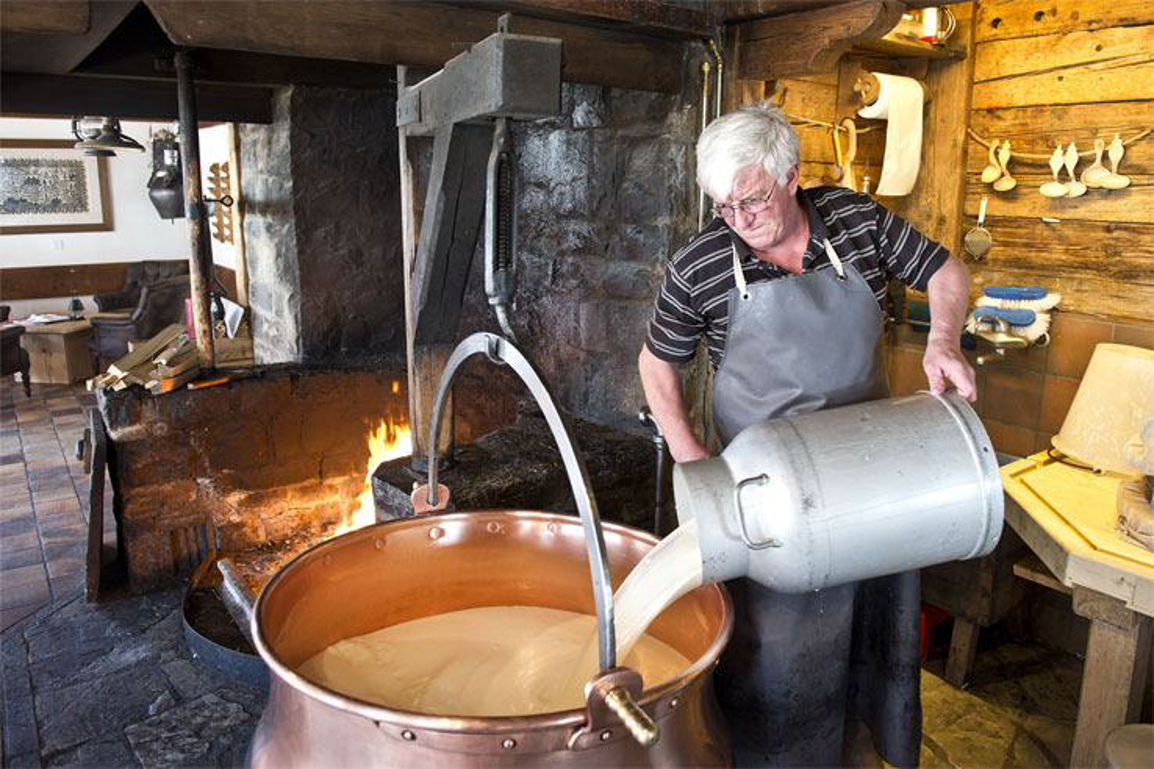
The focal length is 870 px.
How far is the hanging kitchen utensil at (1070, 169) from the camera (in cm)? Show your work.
Edges: (1070, 142), (1078, 197)
Physical size ≈ 22.4 cm
Size in the image = √((1078 − 1070)² + (197 − 142)²) = 56 px
Distance = focal length × physical size / size in the image = 870 × 22.4 / 56 = 348.0 cm
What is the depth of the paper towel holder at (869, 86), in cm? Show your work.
Edges: (867, 71), (867, 106)
Physical size ≈ 14.7 cm
Size in the image = 106 − 71 = 35 px
Distance = focal length × physical size / size in the image = 870 × 14.7 / 35 = 365.4 cm
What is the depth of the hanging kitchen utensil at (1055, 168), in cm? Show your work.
Edges: (1061, 145), (1043, 196)
Physical size ≈ 22.3 cm
Size in the image = √((1061 − 1043)² + (196 − 145)²) = 54 px
Distance = focal length × physical size / size in the image = 870 × 22.3 / 54 = 359.3 cm
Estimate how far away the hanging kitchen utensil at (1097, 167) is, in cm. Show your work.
Edges: (1103, 140), (1084, 184)
Physical size ≈ 19.2 cm
Size in the image = √((1103 − 1084)² + (184 − 140)²) = 48 px
Distance = focal length × physical size / size in the image = 870 × 19.2 / 48 = 348.0 cm
